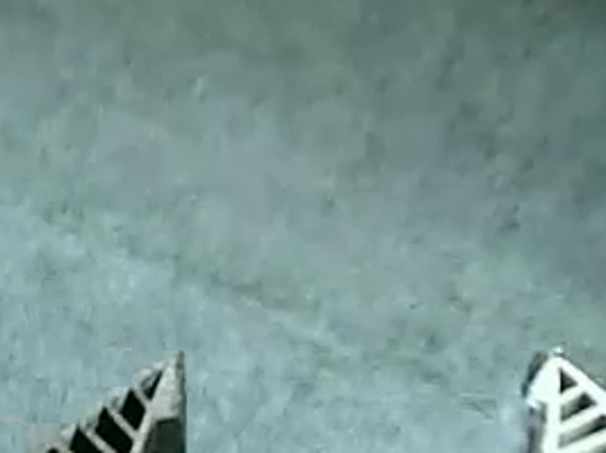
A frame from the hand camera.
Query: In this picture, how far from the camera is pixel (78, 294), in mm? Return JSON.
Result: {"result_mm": 386}
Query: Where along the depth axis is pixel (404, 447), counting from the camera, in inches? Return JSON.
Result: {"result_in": 14.2}
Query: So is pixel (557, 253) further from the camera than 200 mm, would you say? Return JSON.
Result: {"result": true}
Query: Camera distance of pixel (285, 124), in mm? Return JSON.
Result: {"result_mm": 423}
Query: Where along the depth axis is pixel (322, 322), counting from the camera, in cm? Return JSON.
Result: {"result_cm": 38.3}
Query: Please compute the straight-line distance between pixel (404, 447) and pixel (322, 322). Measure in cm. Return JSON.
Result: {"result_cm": 5.5}
